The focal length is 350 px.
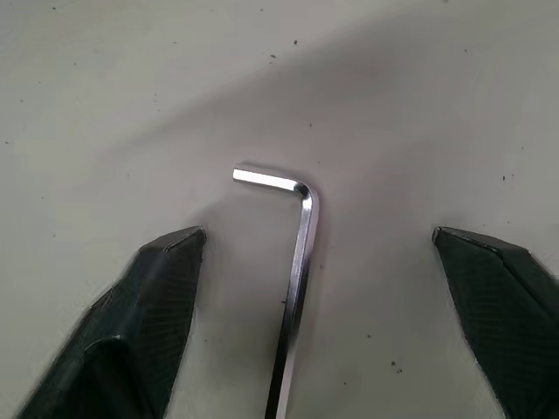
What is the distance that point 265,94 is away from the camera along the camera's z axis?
111 millimetres

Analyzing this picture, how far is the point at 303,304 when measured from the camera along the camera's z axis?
3.83 inches

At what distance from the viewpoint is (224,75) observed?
113mm

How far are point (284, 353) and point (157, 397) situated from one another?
38 mm

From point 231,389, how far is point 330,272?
42mm

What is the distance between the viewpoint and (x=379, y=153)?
0.105m

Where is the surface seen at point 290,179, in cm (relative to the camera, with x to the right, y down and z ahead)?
(0.5, -0.9, 10.5)

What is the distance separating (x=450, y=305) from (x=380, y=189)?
0.038 meters

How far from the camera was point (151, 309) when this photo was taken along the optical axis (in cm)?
6.5

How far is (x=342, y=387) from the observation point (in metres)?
0.094

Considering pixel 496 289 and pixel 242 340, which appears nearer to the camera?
pixel 496 289

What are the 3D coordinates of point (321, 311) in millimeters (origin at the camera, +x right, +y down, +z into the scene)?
(13, 29, 97)

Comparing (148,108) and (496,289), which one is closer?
(496,289)

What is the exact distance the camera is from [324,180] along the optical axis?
104 millimetres

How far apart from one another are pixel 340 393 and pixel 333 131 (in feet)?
0.250

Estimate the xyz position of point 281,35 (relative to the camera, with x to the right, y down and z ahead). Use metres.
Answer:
(0.002, -0.058, 0.113)

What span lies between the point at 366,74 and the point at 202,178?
6.2 cm

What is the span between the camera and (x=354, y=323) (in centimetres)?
9.6

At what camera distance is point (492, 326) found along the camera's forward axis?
0.074m

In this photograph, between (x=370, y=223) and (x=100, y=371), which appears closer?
(x=100, y=371)
